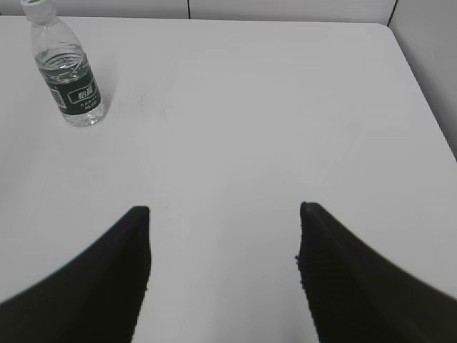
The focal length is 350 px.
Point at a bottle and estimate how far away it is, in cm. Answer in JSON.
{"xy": [70, 79], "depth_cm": 42.1}
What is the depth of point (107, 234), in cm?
9.6
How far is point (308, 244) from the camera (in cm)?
10.8
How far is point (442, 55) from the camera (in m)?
0.529
